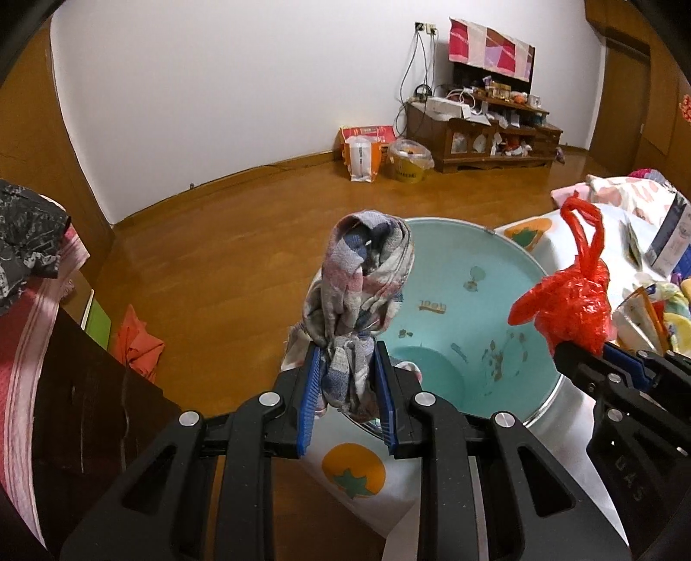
### Quick one: depth of the TV stand at pixel (x=487, y=133)? Use mm. Use a full sentence.
Relative to the camera, the TV stand at pixel (x=487, y=133) sits at a depth of 1454 mm.

### In this picture, how far from the camera is the turquoise bin at pixel (x=453, y=277)? Use mm. Use a full sentence.
The turquoise bin at pixel (x=453, y=277) lies at roughly 301 mm from the camera.

### Estimate depth: the knotted plaid rag at pixel (x=360, y=294). Use mm. Use a full sentence.
From where the picture was taken, the knotted plaid rag at pixel (x=360, y=294) is about 103 mm away.

### I need the actual distance from the knotted plaid rag at pixel (x=360, y=294) to the spot at (x=528, y=260), not the on-screen one. Use mm. Use a full sentence.
The actual distance between the knotted plaid rag at pixel (x=360, y=294) and the spot at (x=528, y=260) is close to 209 mm.

### Which of these two is further from the camera: the spot at (x=528, y=260), the spot at (x=283, y=162)? Use a full sentence.
Ranking the spot at (x=528, y=260) and the spot at (x=283, y=162) by depth, the farther comes out as the spot at (x=283, y=162).

